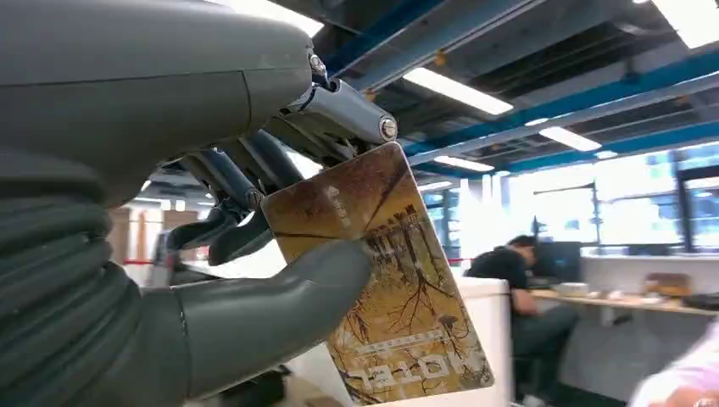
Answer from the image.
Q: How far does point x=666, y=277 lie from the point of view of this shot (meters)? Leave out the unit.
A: 1.91
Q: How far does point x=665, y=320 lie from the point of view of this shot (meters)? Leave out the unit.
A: 1.78
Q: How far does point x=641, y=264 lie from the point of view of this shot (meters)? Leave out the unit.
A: 2.00
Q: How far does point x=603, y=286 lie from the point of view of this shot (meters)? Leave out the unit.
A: 2.10
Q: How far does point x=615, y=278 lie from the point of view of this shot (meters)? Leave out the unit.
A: 2.07
